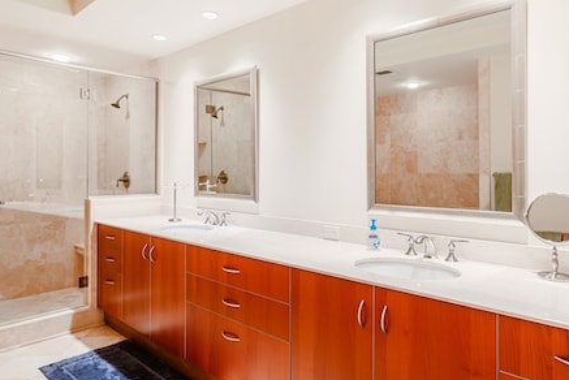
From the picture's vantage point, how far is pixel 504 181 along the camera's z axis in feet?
5.82

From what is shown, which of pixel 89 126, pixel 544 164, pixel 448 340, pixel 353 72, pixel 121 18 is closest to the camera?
pixel 448 340

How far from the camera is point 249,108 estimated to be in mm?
2904

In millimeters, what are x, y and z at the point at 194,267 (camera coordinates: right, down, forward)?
(-520, 447, 2299)

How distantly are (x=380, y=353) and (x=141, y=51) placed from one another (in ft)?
10.9

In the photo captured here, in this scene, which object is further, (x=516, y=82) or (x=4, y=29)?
(x=4, y=29)

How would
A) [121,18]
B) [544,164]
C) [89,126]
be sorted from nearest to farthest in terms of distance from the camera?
[544,164] → [121,18] → [89,126]

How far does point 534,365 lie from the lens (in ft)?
3.77

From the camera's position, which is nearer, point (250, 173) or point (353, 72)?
point (353, 72)

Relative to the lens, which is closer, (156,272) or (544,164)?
(544,164)

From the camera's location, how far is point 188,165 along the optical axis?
3475 millimetres

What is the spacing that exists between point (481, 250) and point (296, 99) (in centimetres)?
142

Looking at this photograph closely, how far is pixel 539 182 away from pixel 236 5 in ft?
6.72

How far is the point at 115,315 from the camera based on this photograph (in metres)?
3.08

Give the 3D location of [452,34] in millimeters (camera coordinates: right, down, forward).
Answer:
(811, -752, 1899)

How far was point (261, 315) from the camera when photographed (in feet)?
6.30

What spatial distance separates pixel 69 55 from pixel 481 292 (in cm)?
354

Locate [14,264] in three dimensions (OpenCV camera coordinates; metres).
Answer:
(-2.24, 0.62, 3.30)

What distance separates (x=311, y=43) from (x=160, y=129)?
192cm

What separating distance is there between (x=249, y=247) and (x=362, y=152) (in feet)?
2.72

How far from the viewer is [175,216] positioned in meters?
3.44

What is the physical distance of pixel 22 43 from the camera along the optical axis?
308 centimetres

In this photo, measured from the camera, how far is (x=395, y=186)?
2128 millimetres
